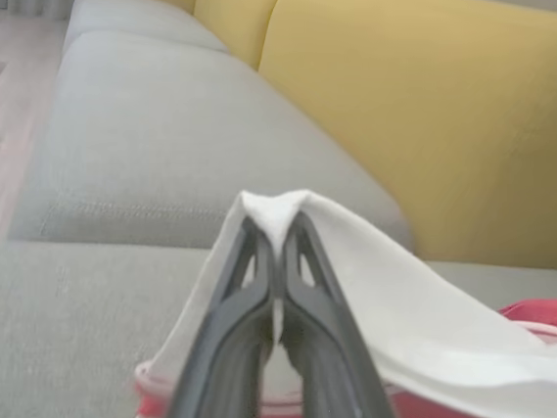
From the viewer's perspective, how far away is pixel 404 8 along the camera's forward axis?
927mm

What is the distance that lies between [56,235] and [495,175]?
591 millimetres

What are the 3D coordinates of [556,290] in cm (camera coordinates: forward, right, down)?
(56.0, 32.5, 9.5)

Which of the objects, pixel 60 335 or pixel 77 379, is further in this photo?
pixel 60 335

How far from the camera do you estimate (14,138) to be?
55.54 inches

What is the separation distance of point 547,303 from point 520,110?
42.1cm

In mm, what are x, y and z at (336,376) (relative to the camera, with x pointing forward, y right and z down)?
(70, 8, 24)

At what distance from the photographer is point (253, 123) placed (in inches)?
34.21

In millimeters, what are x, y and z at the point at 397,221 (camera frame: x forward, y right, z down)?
(740, 184, 19)

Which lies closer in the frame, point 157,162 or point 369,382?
point 369,382

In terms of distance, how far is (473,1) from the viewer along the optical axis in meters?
0.826

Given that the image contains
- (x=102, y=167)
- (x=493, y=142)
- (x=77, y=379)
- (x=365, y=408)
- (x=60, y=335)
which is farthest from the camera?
(x=493, y=142)

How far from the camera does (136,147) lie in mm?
660

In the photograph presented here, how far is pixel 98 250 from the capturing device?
1.389 feet

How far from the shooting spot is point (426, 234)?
0.790 meters

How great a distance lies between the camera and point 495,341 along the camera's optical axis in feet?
0.415

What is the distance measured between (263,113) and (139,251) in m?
0.591

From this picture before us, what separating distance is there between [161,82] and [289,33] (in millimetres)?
545

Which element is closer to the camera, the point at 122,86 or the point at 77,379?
the point at 77,379

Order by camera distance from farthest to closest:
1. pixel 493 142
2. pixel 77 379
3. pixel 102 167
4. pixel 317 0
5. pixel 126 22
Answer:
pixel 126 22 → pixel 317 0 → pixel 493 142 → pixel 102 167 → pixel 77 379

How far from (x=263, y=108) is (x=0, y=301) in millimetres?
752

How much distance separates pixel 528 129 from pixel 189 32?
1455 mm

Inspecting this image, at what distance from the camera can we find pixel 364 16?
1024 millimetres
